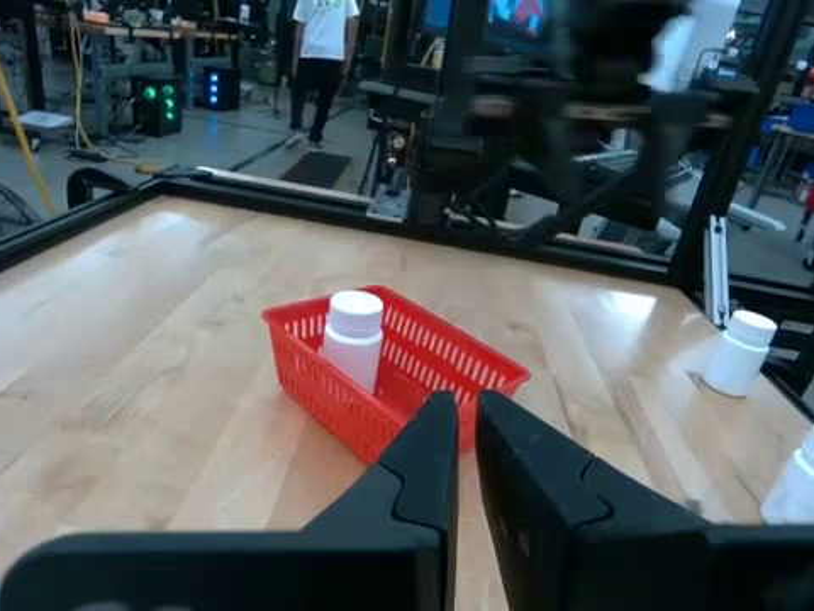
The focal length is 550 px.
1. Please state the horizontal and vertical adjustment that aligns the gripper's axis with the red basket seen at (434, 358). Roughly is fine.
right: 1 cm; down: 12 cm
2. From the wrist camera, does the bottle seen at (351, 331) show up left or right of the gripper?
left
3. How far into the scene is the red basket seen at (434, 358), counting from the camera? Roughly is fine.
approx. 41 cm
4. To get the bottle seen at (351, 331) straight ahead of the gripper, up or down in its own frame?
down
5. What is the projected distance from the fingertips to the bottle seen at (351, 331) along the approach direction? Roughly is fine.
approx. 24 cm
